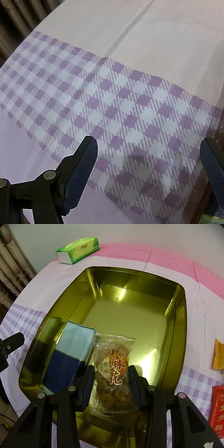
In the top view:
closer to camera: the surface at (152, 212) or the surface at (64, 68)?
=> The surface at (152, 212).
If I'm looking through this camera, how far away is the surface at (130, 98) in inches? No need to be exact.
=> Roughly 8 inches.
what is distance between the surface at (189, 3) and the surface at (64, 68)
In inches, please. No need to be exact.
=> Roughly 9 inches.
